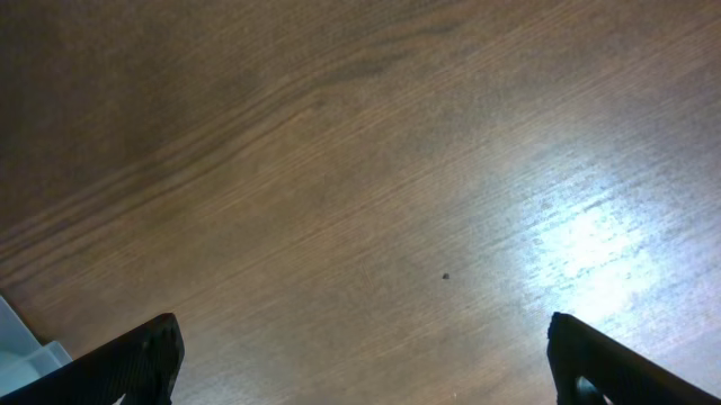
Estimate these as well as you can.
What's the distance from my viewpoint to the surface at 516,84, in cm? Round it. 24
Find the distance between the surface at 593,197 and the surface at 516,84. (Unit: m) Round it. 0.10
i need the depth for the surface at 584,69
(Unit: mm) 234
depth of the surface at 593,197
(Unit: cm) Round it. 25
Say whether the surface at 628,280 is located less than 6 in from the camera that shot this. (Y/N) N
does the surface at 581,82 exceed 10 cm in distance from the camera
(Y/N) Y
